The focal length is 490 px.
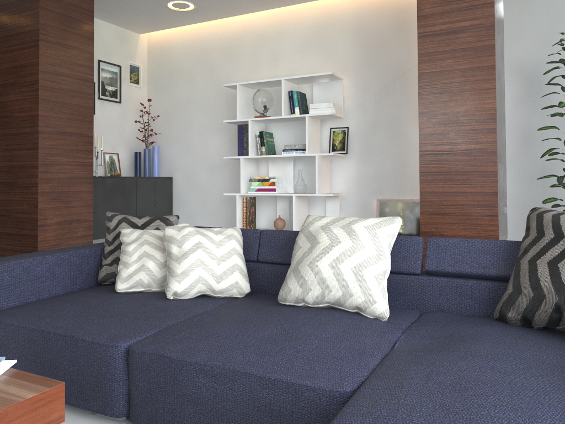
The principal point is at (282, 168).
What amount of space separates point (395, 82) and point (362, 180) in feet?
3.05

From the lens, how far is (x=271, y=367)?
1.47 m

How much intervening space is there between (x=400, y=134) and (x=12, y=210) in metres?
3.37

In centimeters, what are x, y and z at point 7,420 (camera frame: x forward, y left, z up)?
(112, 63, -58)

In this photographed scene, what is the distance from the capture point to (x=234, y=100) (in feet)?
16.8

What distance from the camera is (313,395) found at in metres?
1.35

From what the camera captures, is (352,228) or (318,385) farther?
(352,228)

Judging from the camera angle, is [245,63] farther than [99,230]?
Yes

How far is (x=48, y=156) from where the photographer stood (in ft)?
13.2

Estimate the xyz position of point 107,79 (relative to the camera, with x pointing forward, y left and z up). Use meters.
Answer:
(5.15, 1.85, 0.94)

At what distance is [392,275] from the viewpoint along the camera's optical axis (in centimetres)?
215

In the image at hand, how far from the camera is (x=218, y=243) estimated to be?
2.38 metres

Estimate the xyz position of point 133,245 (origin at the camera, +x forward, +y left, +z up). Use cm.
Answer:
(246, 75, -39)

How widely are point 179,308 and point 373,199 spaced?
2.66 m

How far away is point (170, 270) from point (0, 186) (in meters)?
2.68

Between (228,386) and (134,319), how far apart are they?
0.63 m

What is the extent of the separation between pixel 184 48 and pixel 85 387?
428 centimetres

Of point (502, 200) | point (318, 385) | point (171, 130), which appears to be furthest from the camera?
point (171, 130)

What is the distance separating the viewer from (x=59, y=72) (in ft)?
13.5

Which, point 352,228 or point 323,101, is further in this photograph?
point 323,101

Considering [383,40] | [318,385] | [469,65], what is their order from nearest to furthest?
[318,385]
[469,65]
[383,40]

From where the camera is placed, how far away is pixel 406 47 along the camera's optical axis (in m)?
4.31

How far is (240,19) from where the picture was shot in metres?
5.11
